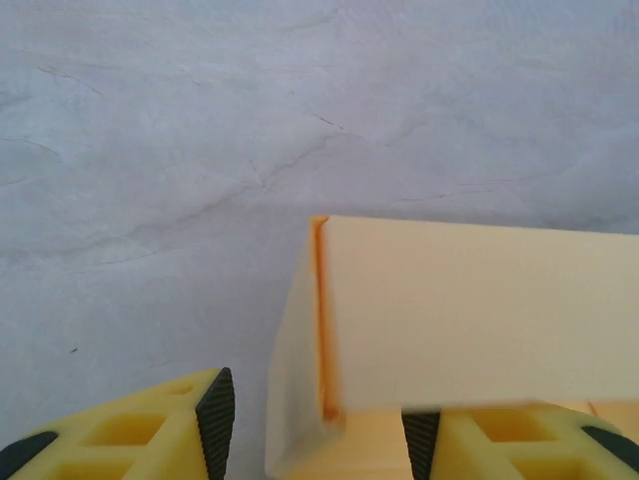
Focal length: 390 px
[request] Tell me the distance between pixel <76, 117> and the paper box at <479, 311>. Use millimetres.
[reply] They're about 257 millimetres apart.
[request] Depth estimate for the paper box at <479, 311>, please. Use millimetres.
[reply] Approximately 79 millimetres.
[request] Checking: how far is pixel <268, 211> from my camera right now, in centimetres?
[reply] Looks like 21.7 centimetres.
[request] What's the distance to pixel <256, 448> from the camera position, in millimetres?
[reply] I'd say 156 millimetres.
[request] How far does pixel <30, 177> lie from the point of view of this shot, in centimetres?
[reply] 21.3 centimetres, roughly.
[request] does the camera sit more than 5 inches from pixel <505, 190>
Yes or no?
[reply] yes
